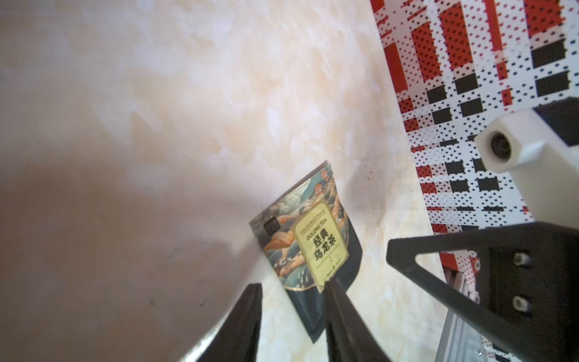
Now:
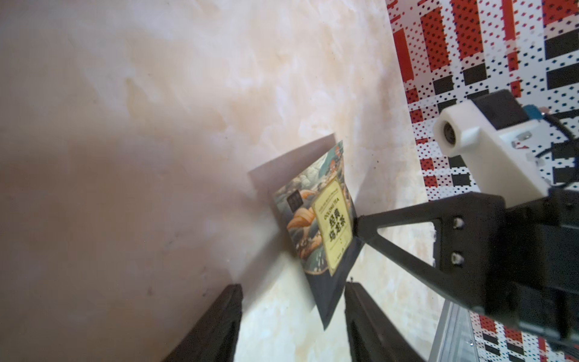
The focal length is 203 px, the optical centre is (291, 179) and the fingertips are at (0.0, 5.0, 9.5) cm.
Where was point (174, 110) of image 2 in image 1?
[173, 137]
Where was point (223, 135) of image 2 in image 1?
[218, 157]
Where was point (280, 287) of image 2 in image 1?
[274, 298]
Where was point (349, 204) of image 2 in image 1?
[342, 222]
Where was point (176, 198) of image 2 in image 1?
[175, 216]
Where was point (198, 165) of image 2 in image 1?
[196, 185]
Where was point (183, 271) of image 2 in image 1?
[182, 283]
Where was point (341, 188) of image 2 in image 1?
[329, 209]
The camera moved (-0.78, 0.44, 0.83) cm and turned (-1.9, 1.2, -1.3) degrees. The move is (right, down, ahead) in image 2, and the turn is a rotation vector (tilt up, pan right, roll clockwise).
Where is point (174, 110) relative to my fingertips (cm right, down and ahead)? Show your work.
Same point in image 1: (173, 137)
Lens distortion: small, but non-square pixels can throw off triangulation
Depth by eye ≈ 8.6 cm
Right of the camera ≈ -5.0 cm
Down from the camera ≈ -2.7 cm
From the fingertips = (right, down, depth) − fingertips = (-5.0, -2.7, 8.6) − (0.0, 5.0, 9.5) = (-5.0, -7.7, -0.9) cm
Would the fingertips close on that exact spot? no
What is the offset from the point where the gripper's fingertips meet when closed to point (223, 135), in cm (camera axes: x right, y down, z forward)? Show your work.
Same point in image 1: (218, 157)
Lens distortion: small, but non-square pixels can throw off triangulation
Depth by eye ≈ 10.0 cm
Right of the camera ≈ -3.3 cm
Down from the camera ≈ -2.0 cm
From the fingertips = (right, down, depth) − fingertips = (-3.3, -2.0, 10.0) − (0.0, 5.0, 9.5) = (-3.3, -7.0, 0.5) cm
Would the fingertips close on that exact spot? no
